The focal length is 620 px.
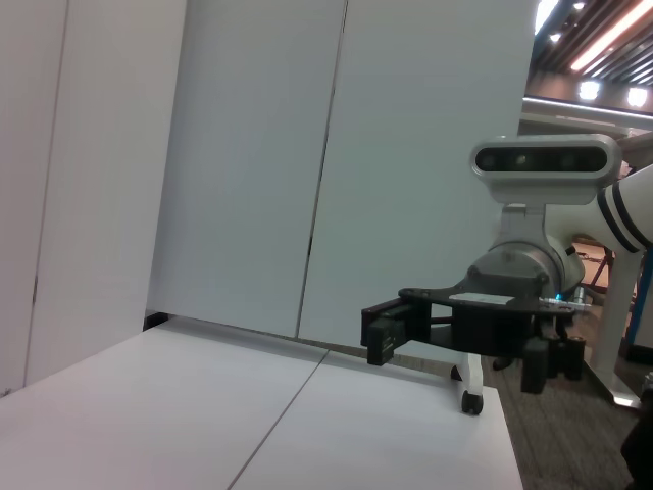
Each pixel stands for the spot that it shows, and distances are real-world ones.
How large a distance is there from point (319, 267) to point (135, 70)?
1.726 feet

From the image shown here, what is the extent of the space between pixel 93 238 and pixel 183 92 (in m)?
0.40

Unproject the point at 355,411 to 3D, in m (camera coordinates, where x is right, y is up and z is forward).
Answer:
(0.062, -0.285, 1.081)

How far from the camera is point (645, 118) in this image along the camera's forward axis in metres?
5.61

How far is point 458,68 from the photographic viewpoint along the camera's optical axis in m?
1.21

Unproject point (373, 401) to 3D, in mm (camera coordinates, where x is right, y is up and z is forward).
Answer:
(100, -283, 1143)

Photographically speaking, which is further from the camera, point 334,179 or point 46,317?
point 334,179

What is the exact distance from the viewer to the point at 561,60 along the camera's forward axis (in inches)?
237.92

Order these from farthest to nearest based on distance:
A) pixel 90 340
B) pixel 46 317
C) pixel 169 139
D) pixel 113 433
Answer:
pixel 169 139, pixel 90 340, pixel 46 317, pixel 113 433

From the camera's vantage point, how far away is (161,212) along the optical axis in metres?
1.38

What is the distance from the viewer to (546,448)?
2696 millimetres

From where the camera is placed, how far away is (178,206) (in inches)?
53.91

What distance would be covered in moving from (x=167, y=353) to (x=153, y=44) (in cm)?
59.9

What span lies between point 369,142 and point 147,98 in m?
0.44

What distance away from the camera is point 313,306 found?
1.33 metres

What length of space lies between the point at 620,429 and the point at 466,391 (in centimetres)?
237.5

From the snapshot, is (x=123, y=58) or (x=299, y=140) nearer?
(x=123, y=58)

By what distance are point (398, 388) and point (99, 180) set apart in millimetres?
683

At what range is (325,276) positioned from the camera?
1314 mm

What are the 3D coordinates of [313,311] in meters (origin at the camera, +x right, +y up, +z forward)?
(-0.013, -0.137, 1.328)

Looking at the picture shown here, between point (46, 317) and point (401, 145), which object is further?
point (401, 145)

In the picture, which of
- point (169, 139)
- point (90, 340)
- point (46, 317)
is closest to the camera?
point (46, 317)

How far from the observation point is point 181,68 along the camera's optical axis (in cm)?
132.3
